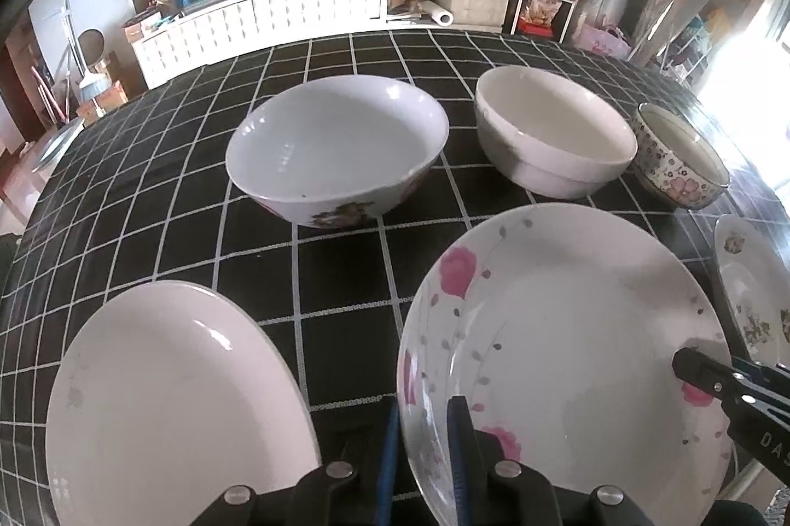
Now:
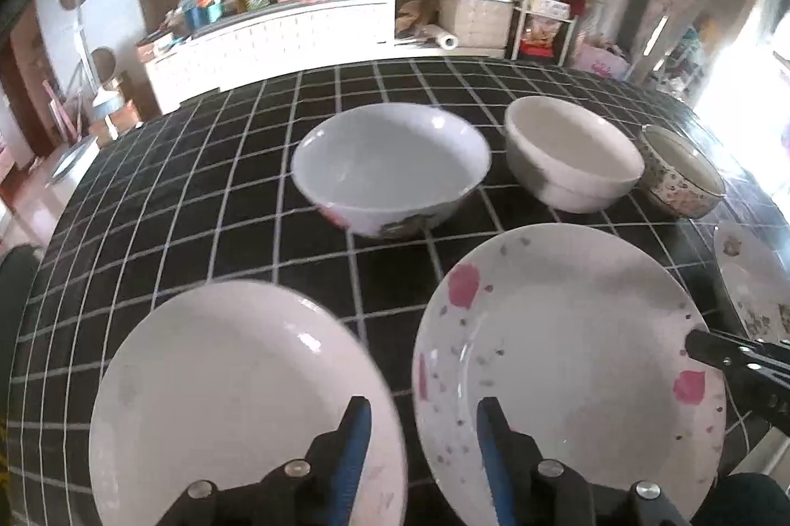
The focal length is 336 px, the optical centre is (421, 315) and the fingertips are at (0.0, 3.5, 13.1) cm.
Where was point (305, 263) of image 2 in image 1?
[246, 255]
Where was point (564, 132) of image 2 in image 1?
[546, 106]
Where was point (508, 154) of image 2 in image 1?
[479, 130]
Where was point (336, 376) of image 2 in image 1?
[258, 383]
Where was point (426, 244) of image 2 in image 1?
[377, 233]
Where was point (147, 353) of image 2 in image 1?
[92, 356]
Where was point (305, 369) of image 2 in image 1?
[231, 375]
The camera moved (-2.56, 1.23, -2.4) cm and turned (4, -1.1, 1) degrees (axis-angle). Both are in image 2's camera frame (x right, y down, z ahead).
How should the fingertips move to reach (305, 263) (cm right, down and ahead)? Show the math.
Match in image 1: (246, 255)
Lens distortion: too large to triangulate
Estimated depth: about 20.6 cm
Right of the camera: about -7.5 cm
Down from the camera: about -3.4 cm
Offset = (right, down, depth) - fingertips = (-7.5, -3.4, 20.6) - (0.0, 3.5, 13.1) = (-7.5, -6.9, 7.5) cm
If I closed now, would that point be between the fingertips? no
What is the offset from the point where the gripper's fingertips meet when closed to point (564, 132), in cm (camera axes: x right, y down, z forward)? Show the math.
Match in image 1: (546, 106)
Lens distortion: too large to triangulate
Estimated depth: about 23.6 cm
Right of the camera: about 12.1 cm
Down from the camera: about -15.6 cm
Offset = (right, down, depth) - fingertips = (12.1, -15.6, 23.6) - (0.0, 3.5, 13.1) = (12.1, -19.1, 10.5) cm
If I closed now, would that point be between the fingertips? no
